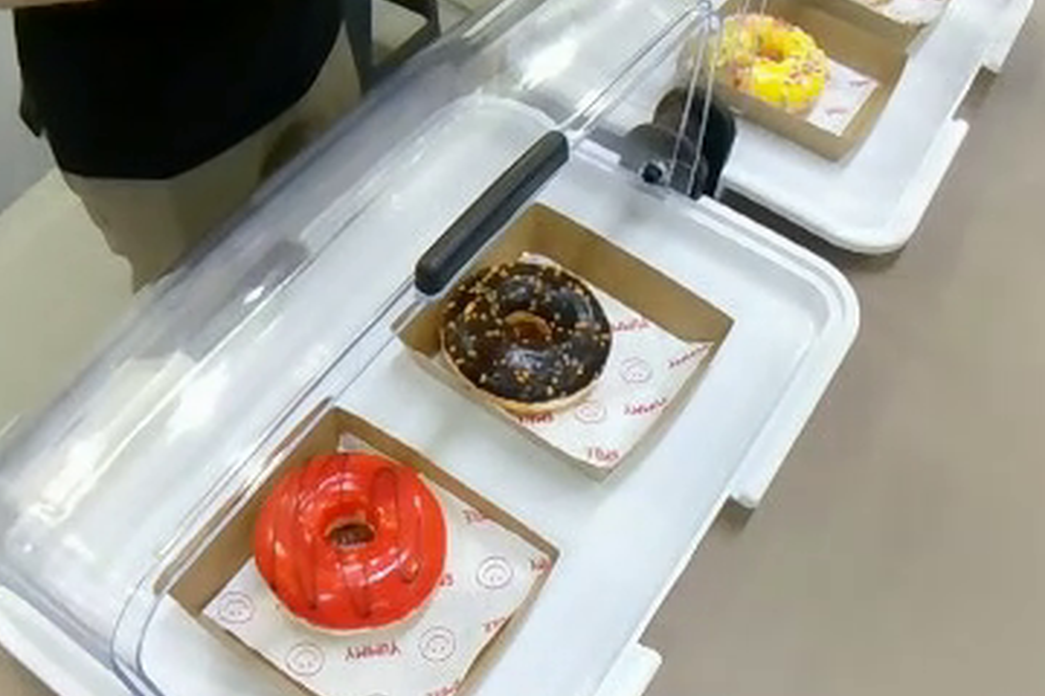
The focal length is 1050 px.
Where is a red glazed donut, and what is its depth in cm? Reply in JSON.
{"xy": [349, 526], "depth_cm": 49.6}
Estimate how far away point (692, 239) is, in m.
0.635
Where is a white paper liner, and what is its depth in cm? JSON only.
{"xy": [387, 680], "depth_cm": 48.4}
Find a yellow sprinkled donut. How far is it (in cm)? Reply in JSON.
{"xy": [767, 56], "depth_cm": 72.2}
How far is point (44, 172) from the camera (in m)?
1.766
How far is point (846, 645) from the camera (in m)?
0.534
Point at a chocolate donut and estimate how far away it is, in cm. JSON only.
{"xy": [523, 329], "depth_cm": 56.8}
